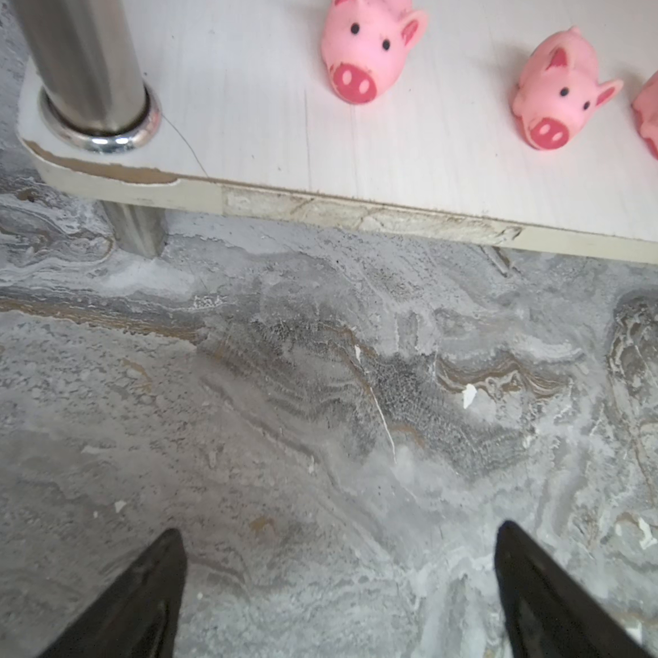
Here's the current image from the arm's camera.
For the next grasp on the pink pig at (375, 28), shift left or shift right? right
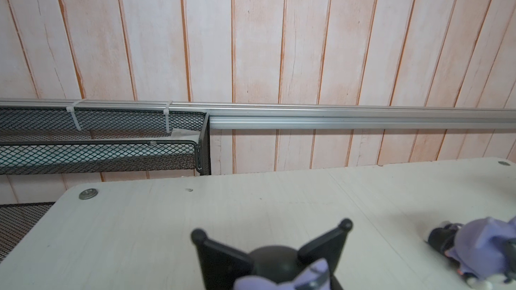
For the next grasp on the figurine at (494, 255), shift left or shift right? right
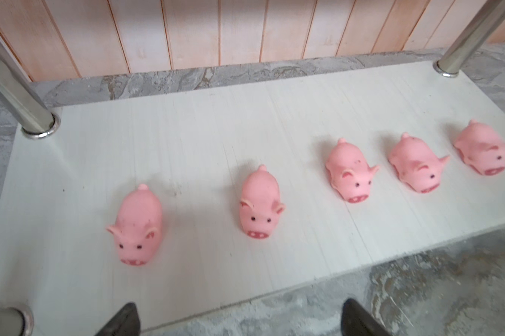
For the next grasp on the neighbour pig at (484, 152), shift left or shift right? right
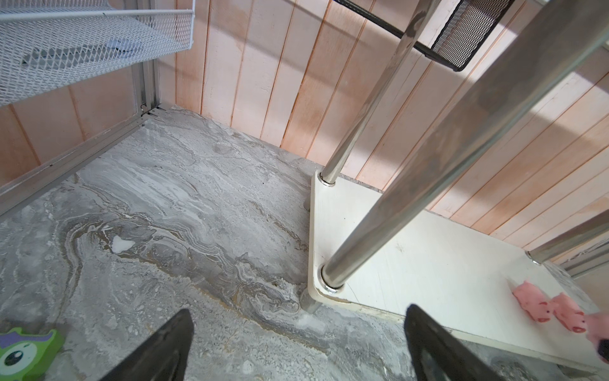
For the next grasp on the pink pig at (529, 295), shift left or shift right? right
